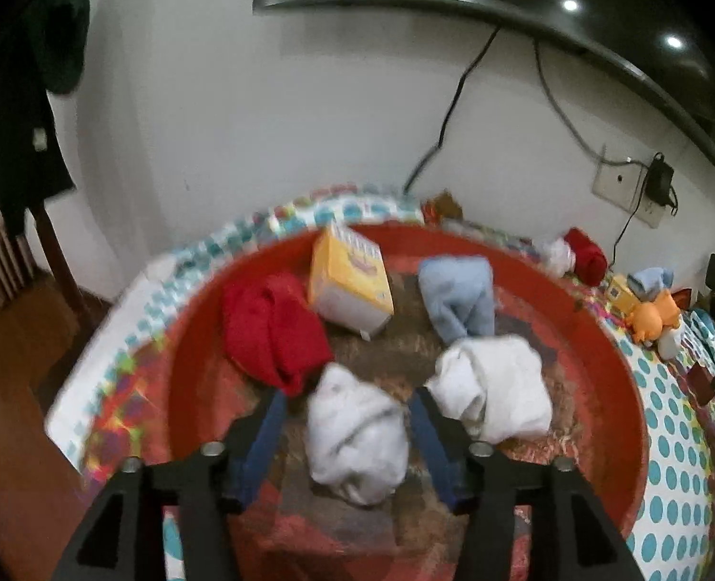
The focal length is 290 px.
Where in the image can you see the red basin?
(609, 347)

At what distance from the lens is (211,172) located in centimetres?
49.7

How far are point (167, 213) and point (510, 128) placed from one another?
0.72m

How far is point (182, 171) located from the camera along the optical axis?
0.51m

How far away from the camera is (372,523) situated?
10.7cm

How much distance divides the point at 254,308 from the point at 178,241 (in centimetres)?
63.3

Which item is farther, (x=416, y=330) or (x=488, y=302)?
(x=416, y=330)

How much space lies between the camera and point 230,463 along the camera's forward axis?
6.5cm

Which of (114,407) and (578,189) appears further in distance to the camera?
(578,189)

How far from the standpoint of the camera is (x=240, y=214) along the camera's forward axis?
21.23 inches

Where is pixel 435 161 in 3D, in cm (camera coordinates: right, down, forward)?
(11.6, -19.3, 39.7)

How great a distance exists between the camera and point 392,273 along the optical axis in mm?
282

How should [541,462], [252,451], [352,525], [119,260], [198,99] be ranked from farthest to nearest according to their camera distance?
[119,260], [198,99], [541,462], [352,525], [252,451]

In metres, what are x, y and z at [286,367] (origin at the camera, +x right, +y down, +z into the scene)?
(-0.036, 0.038, 0.141)

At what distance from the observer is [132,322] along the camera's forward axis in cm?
38.8

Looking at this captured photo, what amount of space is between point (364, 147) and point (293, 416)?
392 mm

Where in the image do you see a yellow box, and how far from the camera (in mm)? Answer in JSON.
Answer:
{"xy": [352, 280], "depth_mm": 194}

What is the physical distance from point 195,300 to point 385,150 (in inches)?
13.98

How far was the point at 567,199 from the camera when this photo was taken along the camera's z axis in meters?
0.36
